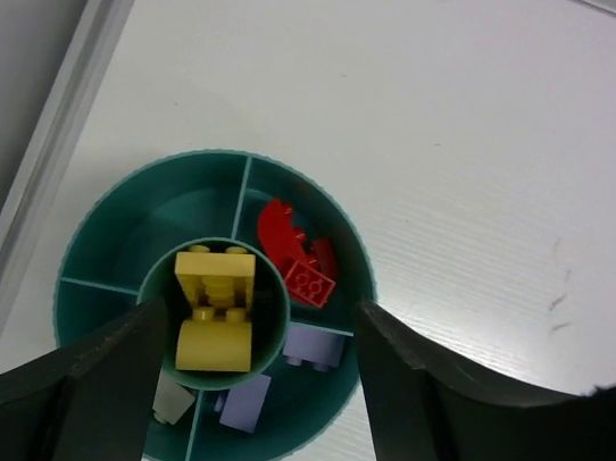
If this photo were cropped to just its right half, would most of the yellow lego near <214, 344> survive the crop? no
Is it false or true that the yellow lego near <214, 344> lies on the side of the red lego brick near <310, 287> opposite the left? false
